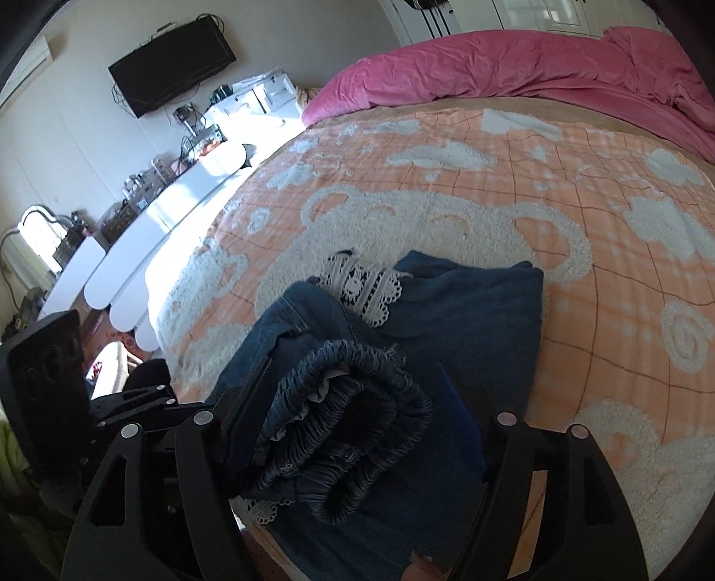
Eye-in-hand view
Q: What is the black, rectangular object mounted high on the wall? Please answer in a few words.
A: A flat-screen television.
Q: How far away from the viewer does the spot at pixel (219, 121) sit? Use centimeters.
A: It's about 119.7cm away.
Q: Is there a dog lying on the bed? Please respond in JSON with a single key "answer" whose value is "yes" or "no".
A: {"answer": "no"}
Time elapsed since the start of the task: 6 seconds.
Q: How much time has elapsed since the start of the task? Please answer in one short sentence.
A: Six (6) seconds have elapsed since the start of the task.
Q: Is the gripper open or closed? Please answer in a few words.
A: The gripper is open.
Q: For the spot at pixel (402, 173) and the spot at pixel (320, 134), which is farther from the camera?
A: The spot at pixel (320, 134).
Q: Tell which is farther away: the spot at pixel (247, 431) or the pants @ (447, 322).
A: The pants @ (447, 322), by depth.
